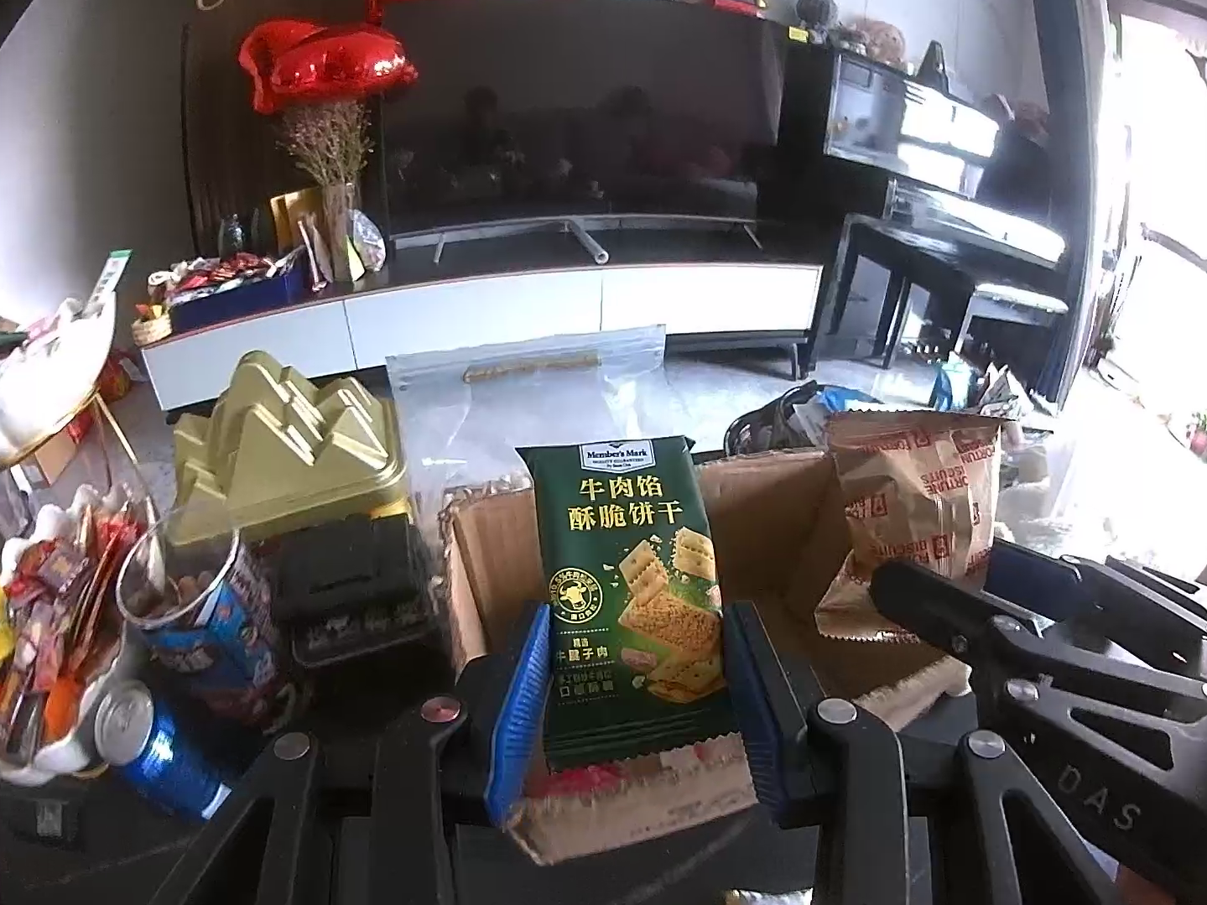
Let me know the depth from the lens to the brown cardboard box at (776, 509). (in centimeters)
30.9
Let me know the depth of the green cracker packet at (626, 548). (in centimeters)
12.8
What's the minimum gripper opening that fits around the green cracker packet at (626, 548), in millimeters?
41
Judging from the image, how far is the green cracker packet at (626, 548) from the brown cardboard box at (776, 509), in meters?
0.201
